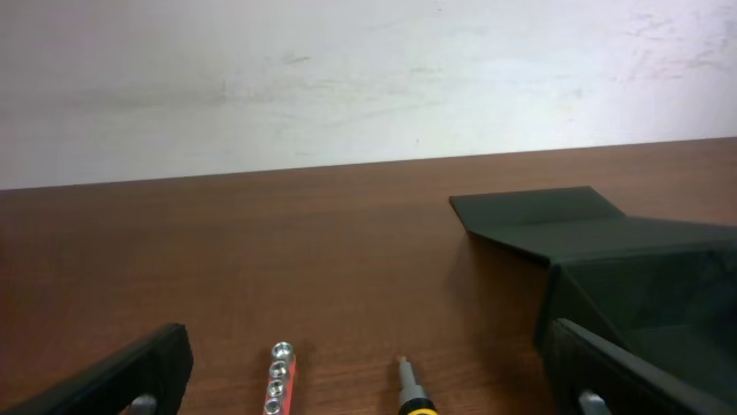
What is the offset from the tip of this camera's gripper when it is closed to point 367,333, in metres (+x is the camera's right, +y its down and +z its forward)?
(0.000, 0.072, 0.222)

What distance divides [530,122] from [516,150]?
0.052 meters

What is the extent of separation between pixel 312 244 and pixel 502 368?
236mm

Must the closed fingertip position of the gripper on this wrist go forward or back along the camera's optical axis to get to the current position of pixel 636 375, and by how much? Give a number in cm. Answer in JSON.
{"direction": "back", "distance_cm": 3.1}

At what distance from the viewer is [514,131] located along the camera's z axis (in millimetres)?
646

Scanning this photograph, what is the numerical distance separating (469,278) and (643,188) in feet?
1.148

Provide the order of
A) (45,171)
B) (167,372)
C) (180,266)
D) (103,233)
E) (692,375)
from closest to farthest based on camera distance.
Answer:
(167,372), (692,375), (180,266), (103,233), (45,171)

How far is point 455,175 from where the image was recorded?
0.585 m

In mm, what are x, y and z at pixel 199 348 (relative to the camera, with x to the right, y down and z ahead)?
(-140, 115, 306)

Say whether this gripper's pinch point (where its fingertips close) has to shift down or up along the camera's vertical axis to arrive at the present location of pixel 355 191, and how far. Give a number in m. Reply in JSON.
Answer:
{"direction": "up", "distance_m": 0.058}

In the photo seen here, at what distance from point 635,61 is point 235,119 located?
0.653 metres

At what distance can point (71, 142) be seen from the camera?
1.839ft

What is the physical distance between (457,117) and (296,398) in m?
0.499

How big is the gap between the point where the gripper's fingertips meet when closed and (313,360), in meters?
0.221

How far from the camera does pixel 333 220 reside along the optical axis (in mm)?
478

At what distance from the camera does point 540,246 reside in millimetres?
314

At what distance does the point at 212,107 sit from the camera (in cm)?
56.7

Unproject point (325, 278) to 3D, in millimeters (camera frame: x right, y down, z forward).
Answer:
(-45, 70, 379)

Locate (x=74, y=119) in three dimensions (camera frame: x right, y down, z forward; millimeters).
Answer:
(-436, -132, 547)

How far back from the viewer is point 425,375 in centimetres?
28.1

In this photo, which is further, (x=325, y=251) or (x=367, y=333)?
(x=325, y=251)

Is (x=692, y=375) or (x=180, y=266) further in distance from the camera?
(x=180, y=266)

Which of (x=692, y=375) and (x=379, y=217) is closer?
(x=692, y=375)

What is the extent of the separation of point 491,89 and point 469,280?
1.199 feet

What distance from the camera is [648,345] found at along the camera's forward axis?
0.295 metres

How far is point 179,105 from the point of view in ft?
1.834

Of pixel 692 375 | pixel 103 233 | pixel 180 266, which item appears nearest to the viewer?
pixel 692 375
